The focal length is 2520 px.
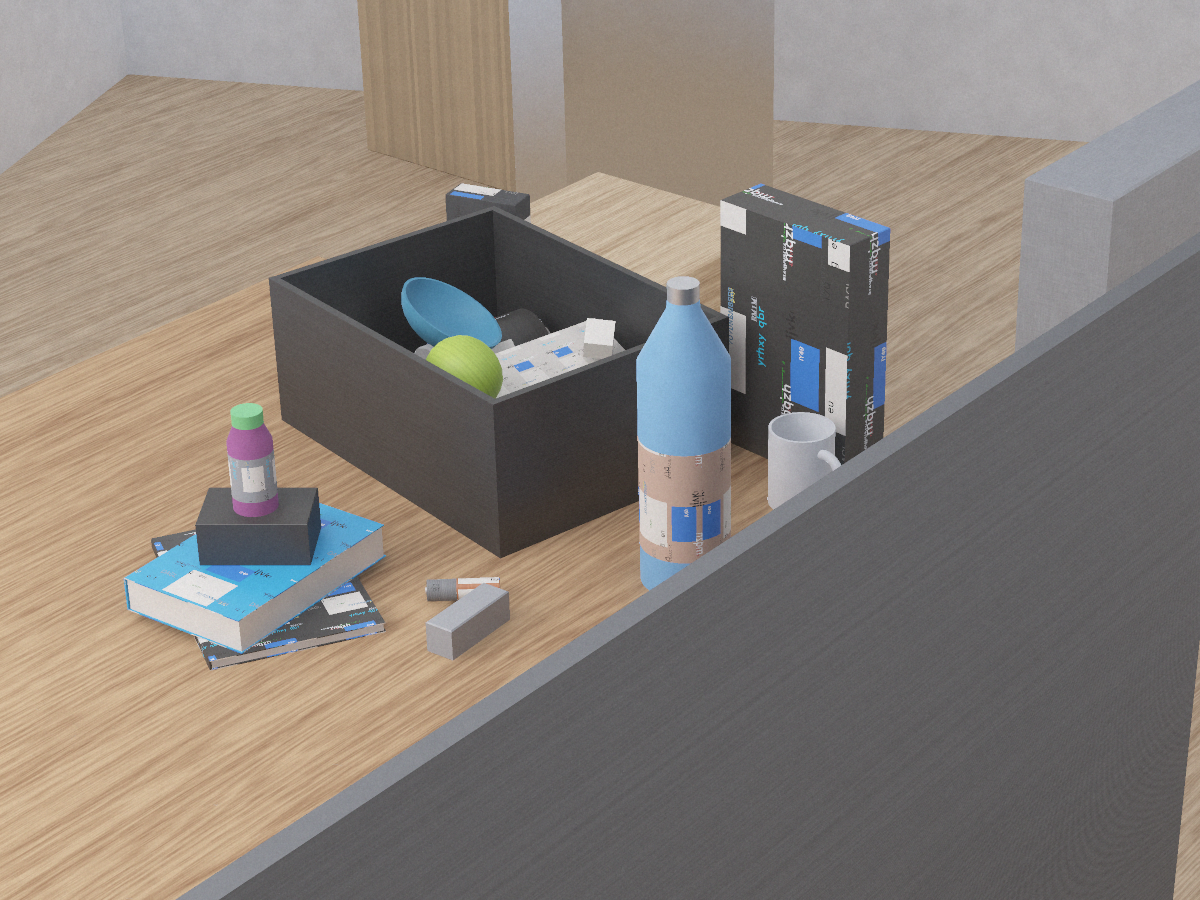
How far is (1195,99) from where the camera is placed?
427.5 cm

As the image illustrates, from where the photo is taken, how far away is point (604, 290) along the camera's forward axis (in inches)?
106.95

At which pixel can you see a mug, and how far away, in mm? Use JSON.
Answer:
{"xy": [798, 454], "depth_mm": 2515}

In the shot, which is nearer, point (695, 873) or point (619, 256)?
point (695, 873)

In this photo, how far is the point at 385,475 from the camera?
2.620m

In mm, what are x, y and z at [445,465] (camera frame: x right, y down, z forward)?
(-154, 15, 2516)

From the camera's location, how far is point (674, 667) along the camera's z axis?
1769 millimetres

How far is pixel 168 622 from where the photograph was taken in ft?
7.782

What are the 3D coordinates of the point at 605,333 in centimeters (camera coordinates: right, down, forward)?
(0.6, -12.2, 264.6)

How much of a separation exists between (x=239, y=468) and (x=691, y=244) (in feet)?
6.136

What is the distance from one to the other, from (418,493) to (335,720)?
0.391 m

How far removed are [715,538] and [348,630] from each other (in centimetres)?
35.6

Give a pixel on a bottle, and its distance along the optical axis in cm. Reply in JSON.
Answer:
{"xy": [682, 437], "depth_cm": 232.9}

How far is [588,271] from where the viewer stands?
2729 millimetres

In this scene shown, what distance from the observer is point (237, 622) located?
2312 mm

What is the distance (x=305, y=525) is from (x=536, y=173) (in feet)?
8.026

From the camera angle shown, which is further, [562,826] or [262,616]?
[262,616]

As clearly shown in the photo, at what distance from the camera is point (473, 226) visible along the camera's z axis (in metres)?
2.831

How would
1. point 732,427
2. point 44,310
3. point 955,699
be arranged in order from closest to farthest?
point 955,699, point 732,427, point 44,310
